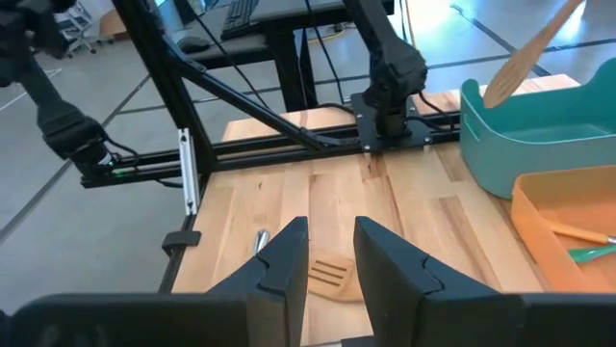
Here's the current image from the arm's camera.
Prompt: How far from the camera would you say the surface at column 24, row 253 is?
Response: Approx. 68.1 inches

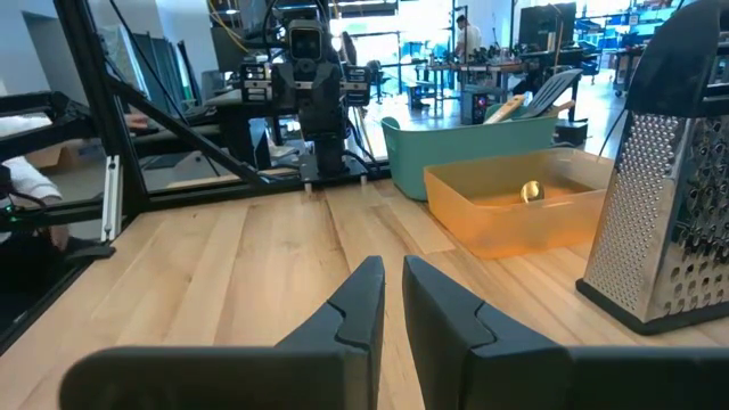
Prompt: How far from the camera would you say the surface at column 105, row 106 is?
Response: Approx. 23.4 inches

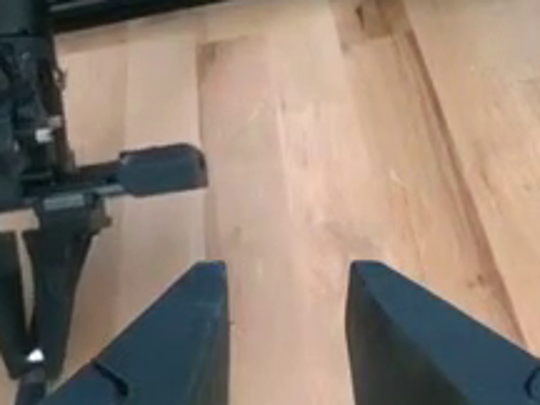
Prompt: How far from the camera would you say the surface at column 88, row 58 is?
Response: Approx. 21.3 inches

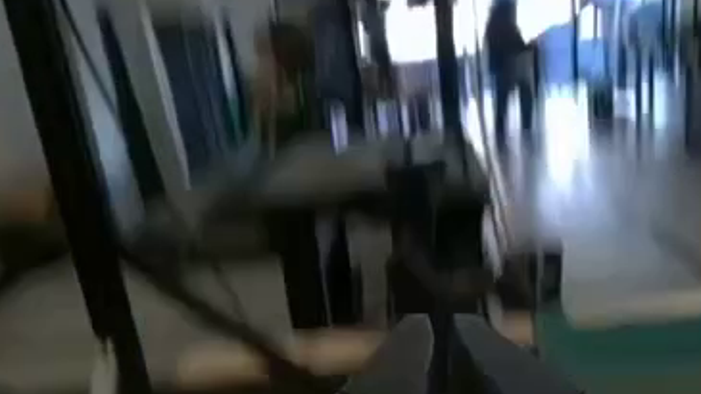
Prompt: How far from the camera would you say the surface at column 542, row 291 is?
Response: Approx. 21.2 inches

